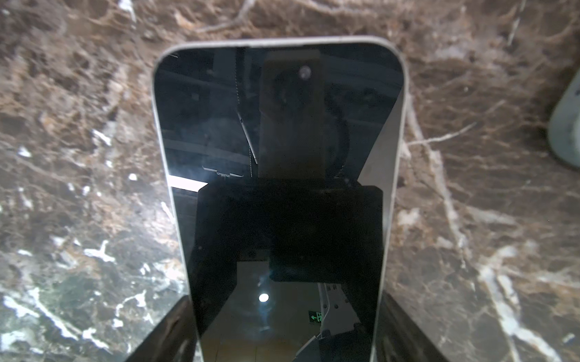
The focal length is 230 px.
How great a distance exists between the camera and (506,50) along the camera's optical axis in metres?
0.080

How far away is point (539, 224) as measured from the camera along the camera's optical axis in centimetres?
9.3

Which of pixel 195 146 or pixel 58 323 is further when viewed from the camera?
pixel 58 323

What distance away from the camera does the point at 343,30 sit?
8.2cm

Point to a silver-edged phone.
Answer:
[278,130]

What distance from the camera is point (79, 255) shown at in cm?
11.1

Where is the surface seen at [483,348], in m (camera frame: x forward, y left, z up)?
(0.107, -0.086, -0.070)

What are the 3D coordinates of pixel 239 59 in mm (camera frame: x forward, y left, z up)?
(87, 19, 44)

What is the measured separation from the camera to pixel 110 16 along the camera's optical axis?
87mm

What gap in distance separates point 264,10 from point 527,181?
115 millimetres

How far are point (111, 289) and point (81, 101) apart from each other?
0.083m

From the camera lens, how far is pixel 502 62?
0.081 meters

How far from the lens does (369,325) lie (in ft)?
0.320

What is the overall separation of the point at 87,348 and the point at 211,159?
122 mm

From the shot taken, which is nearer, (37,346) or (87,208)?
(87,208)

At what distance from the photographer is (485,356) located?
0.352 ft

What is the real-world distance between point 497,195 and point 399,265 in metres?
0.045
